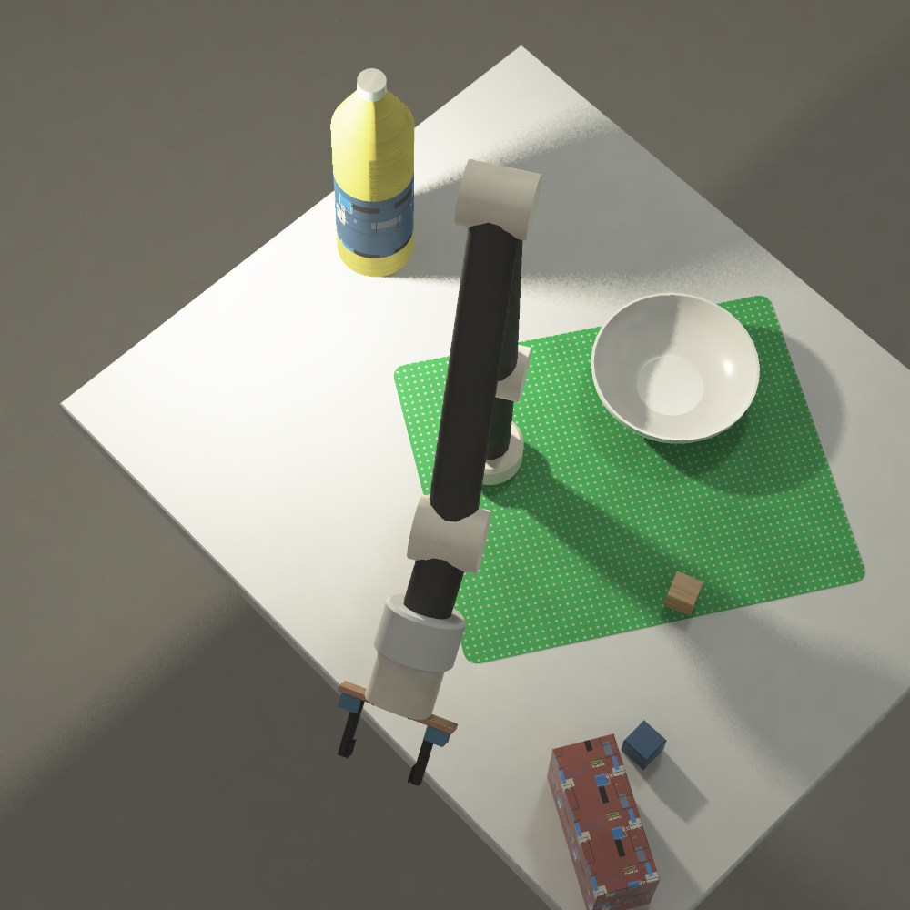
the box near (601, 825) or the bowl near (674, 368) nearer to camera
the box

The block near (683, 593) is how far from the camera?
2.17 meters

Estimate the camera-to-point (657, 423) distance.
2.28 meters

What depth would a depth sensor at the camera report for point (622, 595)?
2.20 meters

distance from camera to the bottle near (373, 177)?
2.19 meters

